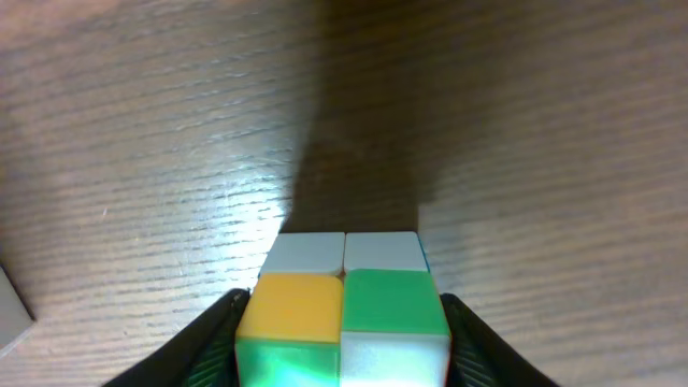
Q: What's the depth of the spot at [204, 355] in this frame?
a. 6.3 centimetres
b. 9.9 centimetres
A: a
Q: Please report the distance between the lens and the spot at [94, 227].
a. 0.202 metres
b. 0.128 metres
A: b
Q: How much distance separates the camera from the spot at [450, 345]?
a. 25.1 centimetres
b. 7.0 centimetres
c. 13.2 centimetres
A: b
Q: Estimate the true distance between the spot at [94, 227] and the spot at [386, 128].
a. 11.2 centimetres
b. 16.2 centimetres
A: a
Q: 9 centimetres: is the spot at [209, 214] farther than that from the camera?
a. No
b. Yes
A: b
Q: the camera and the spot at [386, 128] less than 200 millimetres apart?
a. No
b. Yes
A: b
